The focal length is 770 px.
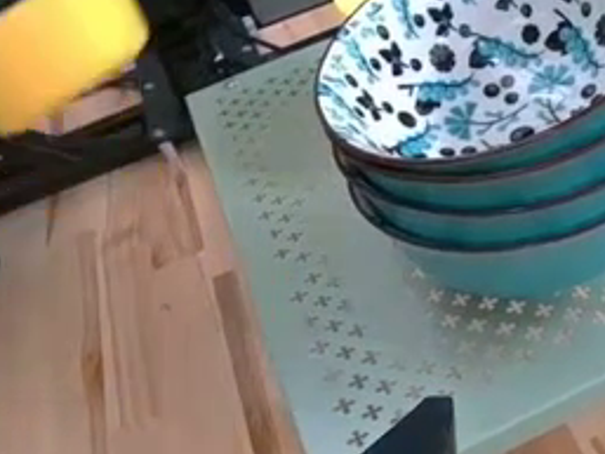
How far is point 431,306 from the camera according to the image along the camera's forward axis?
0.29 metres

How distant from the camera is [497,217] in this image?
0.21m

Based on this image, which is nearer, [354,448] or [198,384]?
[354,448]

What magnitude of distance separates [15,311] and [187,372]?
197 millimetres

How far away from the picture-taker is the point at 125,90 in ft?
3.00

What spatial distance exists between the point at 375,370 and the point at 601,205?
0.344 feet

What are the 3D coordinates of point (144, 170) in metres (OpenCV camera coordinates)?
(-0.143, -0.051, 0.778)

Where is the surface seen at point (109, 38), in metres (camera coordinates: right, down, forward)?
(-0.108, -0.109, 0.492)

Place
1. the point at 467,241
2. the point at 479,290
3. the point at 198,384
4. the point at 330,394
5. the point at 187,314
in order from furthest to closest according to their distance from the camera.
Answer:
the point at 187,314, the point at 198,384, the point at 330,394, the point at 479,290, the point at 467,241

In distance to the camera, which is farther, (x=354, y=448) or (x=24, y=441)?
(x=24, y=441)

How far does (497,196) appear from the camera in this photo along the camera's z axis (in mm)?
207

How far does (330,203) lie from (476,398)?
0.452 feet

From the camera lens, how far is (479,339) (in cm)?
26.8

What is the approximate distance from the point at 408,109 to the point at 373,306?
0.254 ft

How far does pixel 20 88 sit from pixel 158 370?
7.88 inches

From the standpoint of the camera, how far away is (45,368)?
0.60 meters

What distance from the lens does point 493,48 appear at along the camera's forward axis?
28.7cm

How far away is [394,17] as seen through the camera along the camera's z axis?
281 millimetres

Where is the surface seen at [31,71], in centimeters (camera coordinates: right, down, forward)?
(-14.7, -8.6, 47.9)

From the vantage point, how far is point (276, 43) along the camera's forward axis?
88.4 cm

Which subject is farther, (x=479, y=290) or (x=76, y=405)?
(x=76, y=405)

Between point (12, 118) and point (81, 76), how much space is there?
0.05 meters

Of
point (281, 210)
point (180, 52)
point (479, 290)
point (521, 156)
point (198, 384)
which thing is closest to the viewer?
point (521, 156)
